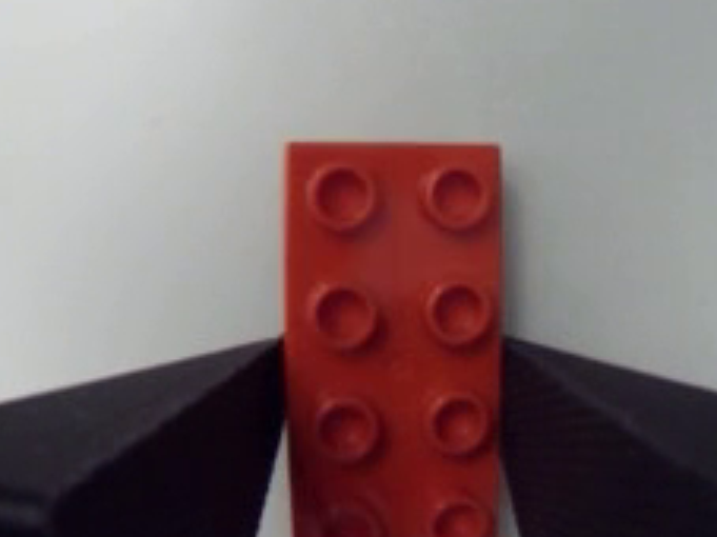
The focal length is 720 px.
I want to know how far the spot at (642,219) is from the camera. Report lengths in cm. The depth is 11.2 centimeters.
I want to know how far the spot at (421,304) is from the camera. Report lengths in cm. The depth is 10.5 centimeters.
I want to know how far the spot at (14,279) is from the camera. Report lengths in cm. The depth is 12.6 centimeters.
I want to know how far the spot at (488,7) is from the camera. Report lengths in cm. The depth is 11.2 centimeters.
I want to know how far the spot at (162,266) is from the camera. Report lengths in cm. The depth is 12.2 centimeters.
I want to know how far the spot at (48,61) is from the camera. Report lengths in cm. The depth is 12.2 centimeters.
